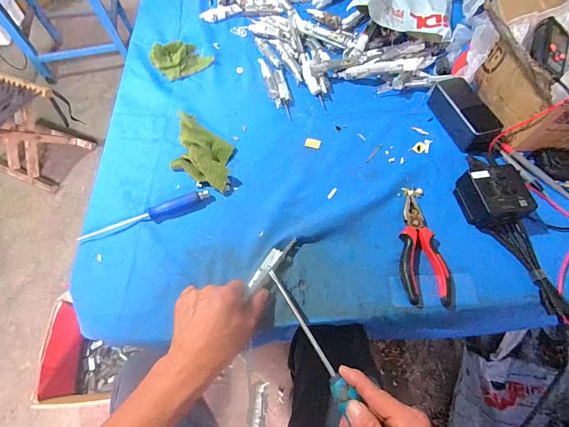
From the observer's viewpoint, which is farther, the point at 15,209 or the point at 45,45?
the point at 45,45

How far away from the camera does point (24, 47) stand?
1.352 metres

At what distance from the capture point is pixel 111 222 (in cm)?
44.2

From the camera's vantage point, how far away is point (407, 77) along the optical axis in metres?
0.563

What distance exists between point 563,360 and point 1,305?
1.677 meters

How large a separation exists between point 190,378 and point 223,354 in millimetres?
38

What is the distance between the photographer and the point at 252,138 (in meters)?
0.528

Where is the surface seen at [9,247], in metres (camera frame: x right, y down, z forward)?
(-1.014, 0.126, 1.115)

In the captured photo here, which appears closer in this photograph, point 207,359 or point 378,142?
point 207,359

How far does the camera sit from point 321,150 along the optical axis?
517mm

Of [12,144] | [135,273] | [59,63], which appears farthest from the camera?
[59,63]

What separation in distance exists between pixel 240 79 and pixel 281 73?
0.084m

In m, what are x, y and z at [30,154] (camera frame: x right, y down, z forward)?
(-1.001, -0.235, 1.189)

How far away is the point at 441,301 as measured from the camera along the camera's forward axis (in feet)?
1.279

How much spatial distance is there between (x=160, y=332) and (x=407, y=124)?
519 mm

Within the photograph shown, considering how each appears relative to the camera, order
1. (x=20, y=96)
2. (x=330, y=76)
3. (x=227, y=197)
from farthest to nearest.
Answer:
1. (x=20, y=96)
2. (x=330, y=76)
3. (x=227, y=197)

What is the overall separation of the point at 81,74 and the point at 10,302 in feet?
3.894

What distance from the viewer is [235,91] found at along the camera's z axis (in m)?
0.585

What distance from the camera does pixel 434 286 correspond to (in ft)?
1.315

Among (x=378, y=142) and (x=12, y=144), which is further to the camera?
(x=12, y=144)

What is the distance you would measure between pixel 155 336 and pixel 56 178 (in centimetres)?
118.9

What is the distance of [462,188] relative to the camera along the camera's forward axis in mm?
455

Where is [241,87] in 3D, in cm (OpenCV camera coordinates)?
(-8.4, -24.7, 59.0)
